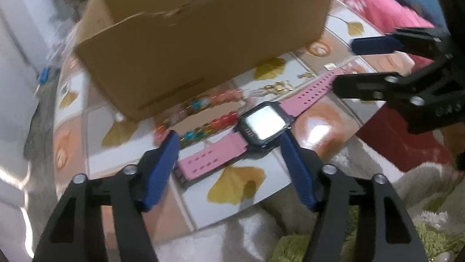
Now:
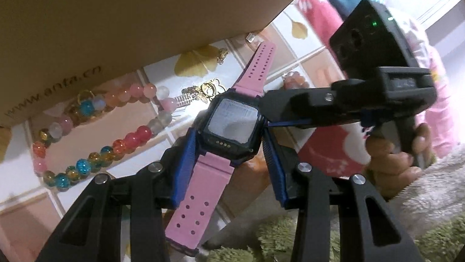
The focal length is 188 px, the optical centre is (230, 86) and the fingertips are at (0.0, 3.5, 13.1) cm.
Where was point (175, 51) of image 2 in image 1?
[252, 66]
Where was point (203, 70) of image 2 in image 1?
[273, 75]
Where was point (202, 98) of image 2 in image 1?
[274, 92]
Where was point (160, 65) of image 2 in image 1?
[243, 75]
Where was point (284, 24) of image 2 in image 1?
[339, 27]
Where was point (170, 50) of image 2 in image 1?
[248, 66]
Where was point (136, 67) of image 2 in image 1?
[226, 79]
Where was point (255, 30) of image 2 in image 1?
[313, 39]
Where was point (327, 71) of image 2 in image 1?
[391, 58]
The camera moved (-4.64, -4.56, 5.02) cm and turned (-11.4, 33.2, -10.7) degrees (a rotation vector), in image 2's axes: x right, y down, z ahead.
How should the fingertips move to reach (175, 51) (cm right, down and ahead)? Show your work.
Match in image 1: (252, 66)
Lens distortion: small
With the camera's turn undone = (252, 66) rotated by (11.4, -33.2, 10.7) degrees = (143, 15)
Shift in y = 15 - 51 = -36 px
Pixels from centre = 15 - 86 = -71 px
Depth = (focal length * move down - pixels from centre * move ahead) / shift = (188 * (-4.56) - (-71) * 5.02) / (-36) = (-857.28 - (-356.42)) / (-36) = -500.86 / (-36) = 13.9 cm
Right of the camera ~ -4.2 cm
Down from the camera ~ -2.7 cm
Offset = (right, down, depth) - fingertips = (-4.2, -2.7, 13.9) - (0.0, 3.5, 13.1) = (-4.2, -6.2, 0.8) cm
Is that point where the fingertips would close? no
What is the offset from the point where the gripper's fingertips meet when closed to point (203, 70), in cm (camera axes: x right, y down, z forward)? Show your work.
Match in image 1: (273, 75)
Lens distortion: small
With the camera's turn undone = (273, 75) rotated by (11.4, -33.2, 10.7) degrees = (166, 32)
Shift in y = 32 - 70 = -38 px
Pixels from centre = 32 - 86 = -54 px
Depth = (focal length * move down - pixels from centre * move ahead) / shift = (188 * (-4.56) - (-54) * 5.02) / (-38) = (-857.28 - (-271.08)) / (-38) = -586.2 / (-38) = 15.4 cm
Right of the camera = (x - centre x) * depth / focal length = (203 - 230) * 15.4 / 188 = -2.2 cm
Down from the camera = (y - centre y) * depth / focal length = (70 - 86) * 15.4 / 188 = -1.3 cm
Offset = (right, down, depth) - fingertips = (-2.2, -1.3, 15.4) - (0.0, 3.5, 13.1) = (-2.2, -4.8, 2.3) cm
Is that point where the fingertips would close? no
